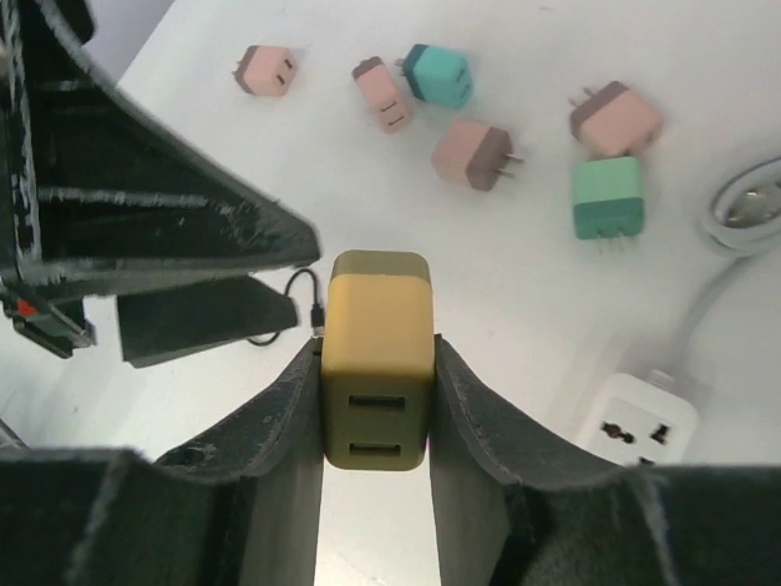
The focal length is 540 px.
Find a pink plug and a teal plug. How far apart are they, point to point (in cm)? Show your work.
Pink plug: pixel (374, 80), depth ≈ 42.0 cm
Teal plug: pixel (605, 181), depth ≈ 33.6 cm
Offset across the image ≈ 17.5 cm
Depth offset = 42.0 - 33.6 = 8.4 cm
Distance = sqrt(offset across the image^2 + depth offset^2) = sqrt(17.5^2 + 8.4^2) = 19.4 cm
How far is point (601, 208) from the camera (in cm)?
33.0
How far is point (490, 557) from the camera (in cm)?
6.1
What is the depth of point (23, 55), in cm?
15.0
